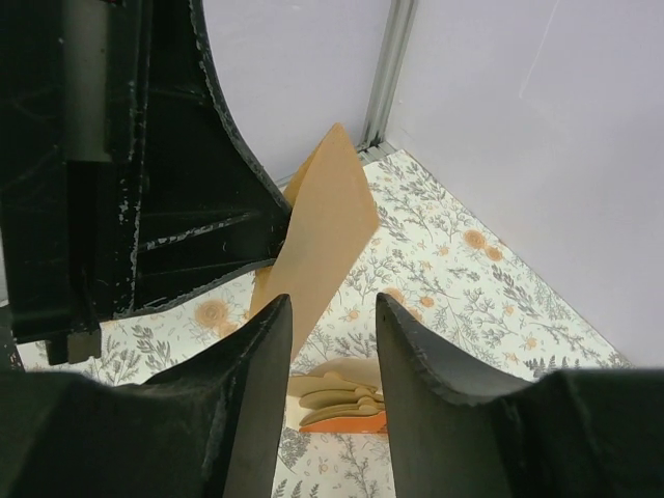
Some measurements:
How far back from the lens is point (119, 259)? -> The camera sees point (119, 259) at a depth of 10.2 cm.
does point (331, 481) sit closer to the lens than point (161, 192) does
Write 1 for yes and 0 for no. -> 0
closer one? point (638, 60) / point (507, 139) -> Of point (507, 139) and point (638, 60), the one nearer the lens is point (638, 60).
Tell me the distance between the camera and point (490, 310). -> Relative to the camera, point (490, 310) sits at a depth of 63.3 cm.
